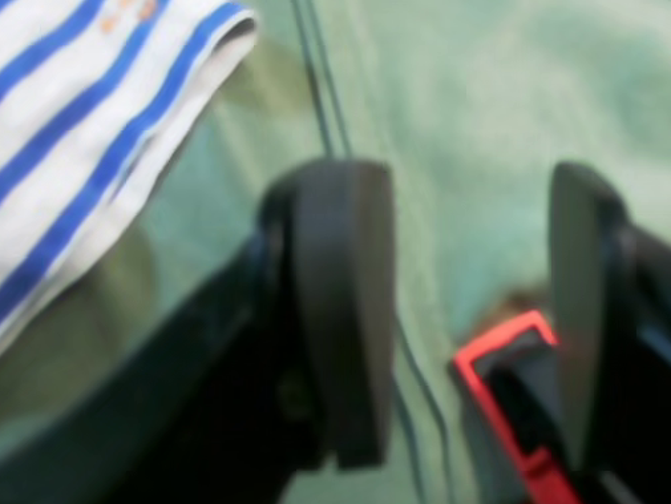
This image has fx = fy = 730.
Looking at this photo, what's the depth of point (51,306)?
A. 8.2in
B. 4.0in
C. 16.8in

A

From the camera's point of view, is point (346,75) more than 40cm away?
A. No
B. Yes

A

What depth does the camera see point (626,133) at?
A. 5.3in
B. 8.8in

B

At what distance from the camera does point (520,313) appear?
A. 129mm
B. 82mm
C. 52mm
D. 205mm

D

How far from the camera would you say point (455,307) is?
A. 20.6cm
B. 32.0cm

A

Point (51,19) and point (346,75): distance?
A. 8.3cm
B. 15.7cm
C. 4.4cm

A

